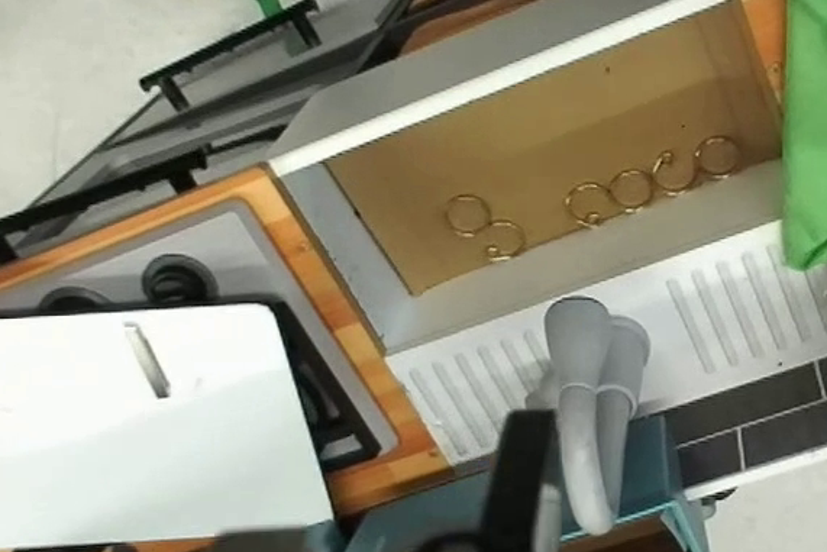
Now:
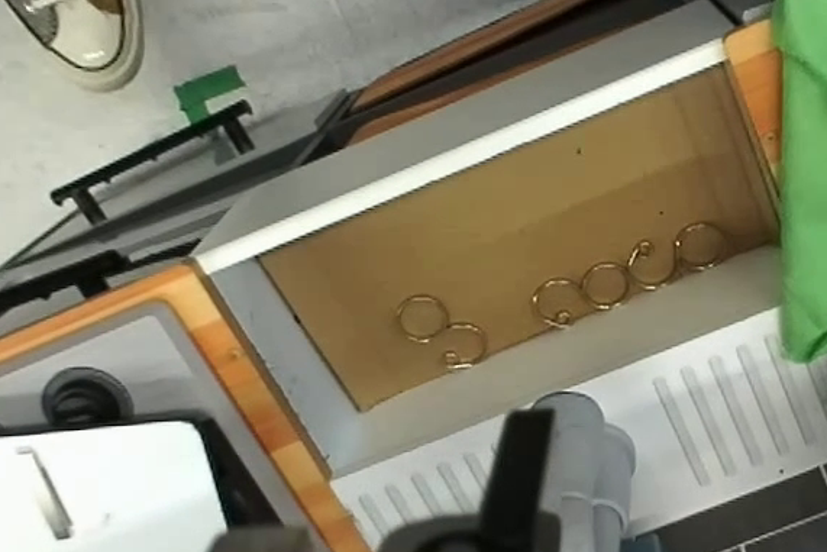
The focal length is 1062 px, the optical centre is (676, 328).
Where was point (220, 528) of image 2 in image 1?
[290, 397]
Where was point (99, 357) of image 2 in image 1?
[188, 246]
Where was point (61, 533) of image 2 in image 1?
[161, 393]
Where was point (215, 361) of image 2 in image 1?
[286, 252]
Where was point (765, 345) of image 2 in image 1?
[767, 253]
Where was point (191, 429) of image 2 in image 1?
[267, 311]
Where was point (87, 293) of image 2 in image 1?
[178, 188]
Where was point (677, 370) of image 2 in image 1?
[688, 272]
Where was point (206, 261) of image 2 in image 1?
[278, 165]
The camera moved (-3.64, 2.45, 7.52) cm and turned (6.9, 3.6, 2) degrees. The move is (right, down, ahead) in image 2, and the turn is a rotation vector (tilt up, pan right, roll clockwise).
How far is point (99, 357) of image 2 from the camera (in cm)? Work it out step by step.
In image 1: (188, 246)
Lens distortion: small
Corrected for the turn = (188, 246) rotated by (-6.9, -3.6, -2) degrees = (105, 392)
Disparity in y = 392 - 357 = 35 px
Pixels from centre = 392 - 328 = 64 px
Depth = (focal length * move down - pixels from centre * move ahead) / disparity = (1062 * 2.45 - 64 * 7.52) / 35 = (2601.9 - 481.28) / 35 = 2120.62 / 35 = 60.6 cm
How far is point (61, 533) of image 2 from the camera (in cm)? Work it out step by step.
In image 1: (161, 393)
Lens distortion: small
Corrected for the turn = (161, 393) rotated by (-6.9, -3.6, -2) degrees = (72, 548)
Disparity in y = 548 - 533 = 15 px
Pixels from centre = 548 - 328 = 220 px
Depth = (focal length * move down - pixels from centre * move ahead) / disparity = (1062 * 2.45 - 220 * 7.52) / 15 = (2601.9 - 1654.4) / 15 = 947.5 / 15 = 63.2 cm
